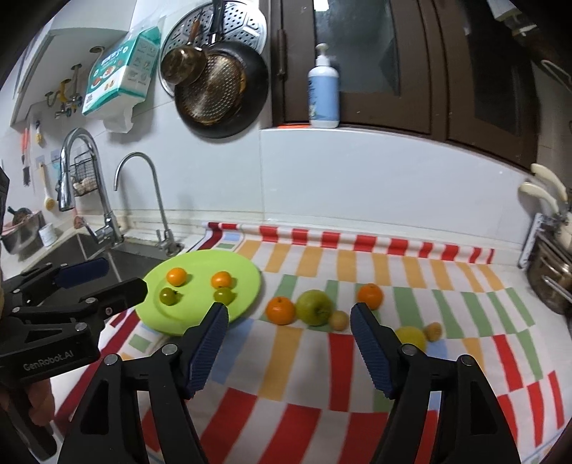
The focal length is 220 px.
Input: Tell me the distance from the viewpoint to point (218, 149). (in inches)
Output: Around 17.3in
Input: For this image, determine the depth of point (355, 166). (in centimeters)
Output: Around 39.7cm
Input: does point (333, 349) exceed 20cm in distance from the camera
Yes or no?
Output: Yes
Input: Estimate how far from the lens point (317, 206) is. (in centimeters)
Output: Around 45.6cm
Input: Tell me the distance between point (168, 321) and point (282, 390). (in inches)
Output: Around 7.3in
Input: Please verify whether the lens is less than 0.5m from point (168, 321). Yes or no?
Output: Yes
